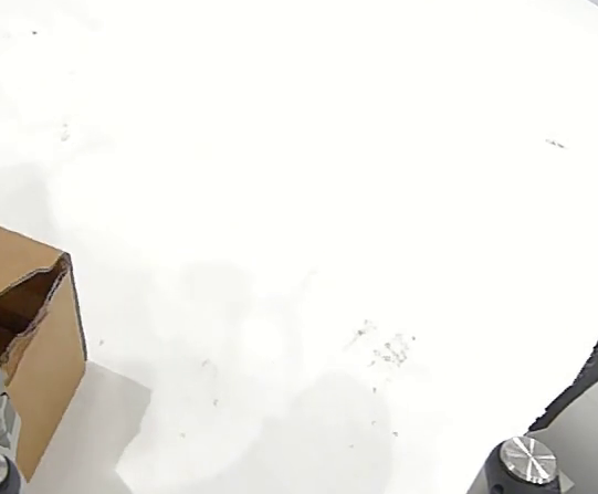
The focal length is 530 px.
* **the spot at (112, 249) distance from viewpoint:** 0.238m
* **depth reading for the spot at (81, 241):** 0.238m
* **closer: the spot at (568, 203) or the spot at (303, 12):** the spot at (568, 203)
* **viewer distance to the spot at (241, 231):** 0.251m
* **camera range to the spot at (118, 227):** 0.245m
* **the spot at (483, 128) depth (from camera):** 0.310m
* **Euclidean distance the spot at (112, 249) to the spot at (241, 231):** 0.059m
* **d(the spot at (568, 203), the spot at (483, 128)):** 0.063m
